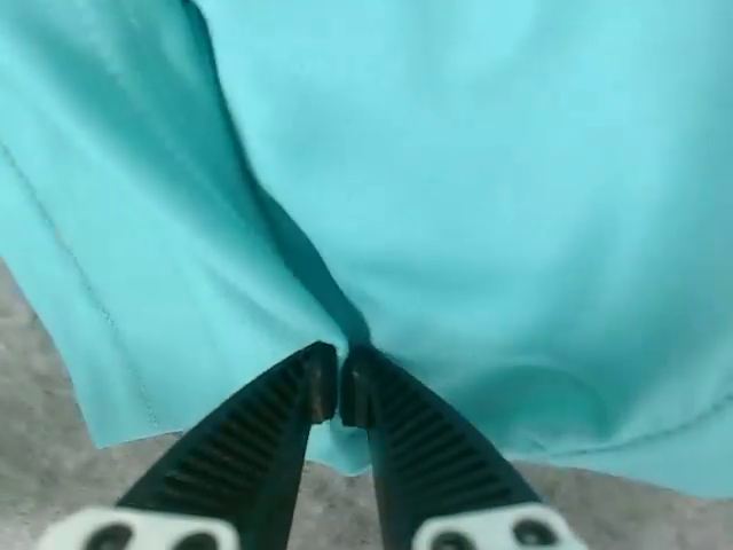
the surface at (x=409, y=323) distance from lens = 0.135 metres
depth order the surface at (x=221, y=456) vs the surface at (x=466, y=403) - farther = The surface at (x=466, y=403)
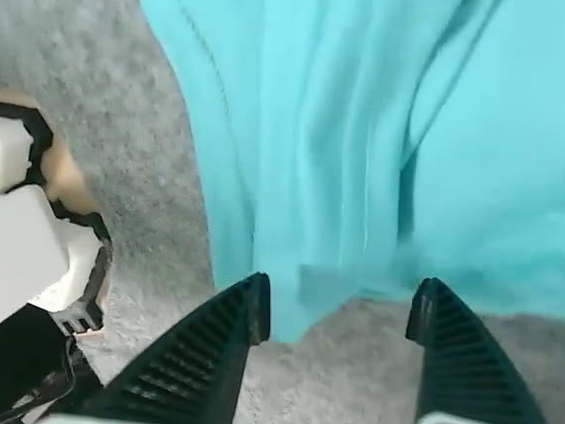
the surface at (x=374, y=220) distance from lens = 0.149 metres
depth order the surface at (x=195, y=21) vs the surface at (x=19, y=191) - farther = The surface at (x=19, y=191)
